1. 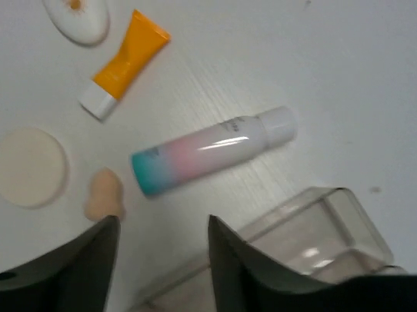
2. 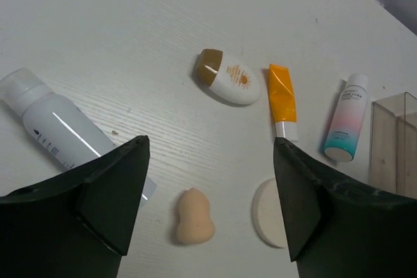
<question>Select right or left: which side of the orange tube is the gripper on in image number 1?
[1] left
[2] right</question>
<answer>[2] right</answer>
